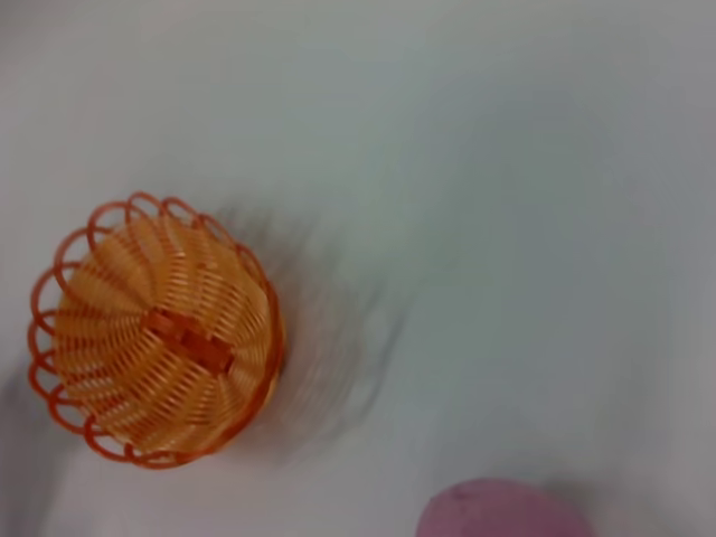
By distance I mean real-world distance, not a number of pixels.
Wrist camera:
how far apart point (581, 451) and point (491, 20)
Roughly 23 centimetres in a straight line.
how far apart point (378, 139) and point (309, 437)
Roughly 16 centimetres in a straight line.
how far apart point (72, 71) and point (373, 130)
Roughly 32 centimetres in a straight line.
